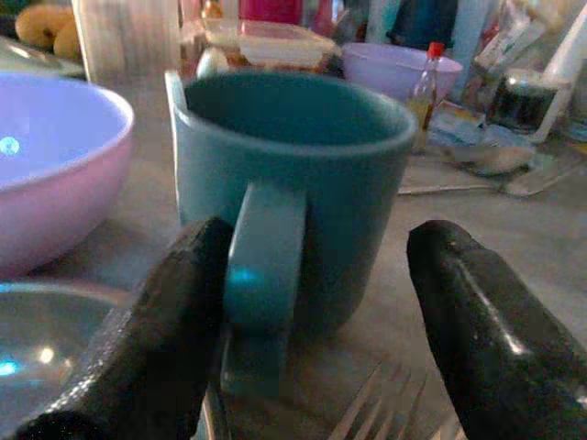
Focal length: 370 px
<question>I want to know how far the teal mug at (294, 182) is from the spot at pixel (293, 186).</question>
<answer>approximately 0.001 m</answer>
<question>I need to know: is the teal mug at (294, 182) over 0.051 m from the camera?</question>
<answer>yes</answer>
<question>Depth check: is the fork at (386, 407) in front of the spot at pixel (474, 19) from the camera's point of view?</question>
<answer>yes</answer>
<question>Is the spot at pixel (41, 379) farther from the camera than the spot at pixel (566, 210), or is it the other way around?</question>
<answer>the spot at pixel (566, 210)</answer>
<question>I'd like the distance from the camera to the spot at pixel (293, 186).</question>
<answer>approximately 0.089 m</answer>
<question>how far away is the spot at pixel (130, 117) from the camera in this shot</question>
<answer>approximately 0.173 m</answer>
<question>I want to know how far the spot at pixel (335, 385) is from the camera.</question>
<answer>approximately 0.125 m</answer>
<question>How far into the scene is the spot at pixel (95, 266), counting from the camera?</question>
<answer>approximately 0.169 m</answer>
